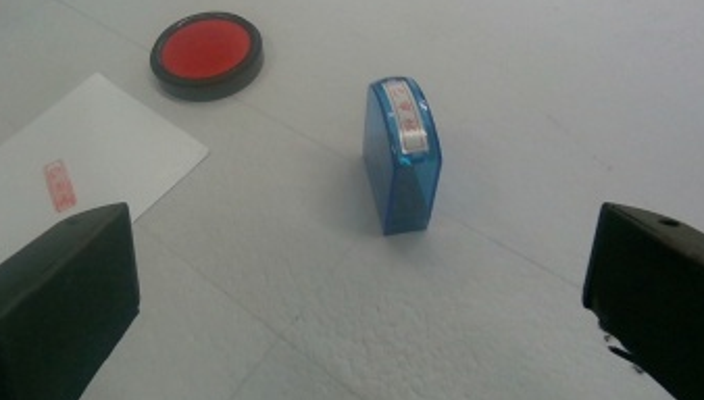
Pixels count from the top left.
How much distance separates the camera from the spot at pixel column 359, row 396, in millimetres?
179
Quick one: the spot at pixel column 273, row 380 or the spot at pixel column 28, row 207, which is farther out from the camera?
spot at pixel column 28, row 207
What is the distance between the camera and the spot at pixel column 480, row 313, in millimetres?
196
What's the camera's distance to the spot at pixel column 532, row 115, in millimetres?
254
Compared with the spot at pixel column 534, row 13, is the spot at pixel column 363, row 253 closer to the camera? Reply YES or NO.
YES
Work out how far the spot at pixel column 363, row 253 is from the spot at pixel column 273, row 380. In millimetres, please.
67
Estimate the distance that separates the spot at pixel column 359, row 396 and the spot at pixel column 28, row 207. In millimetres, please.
193
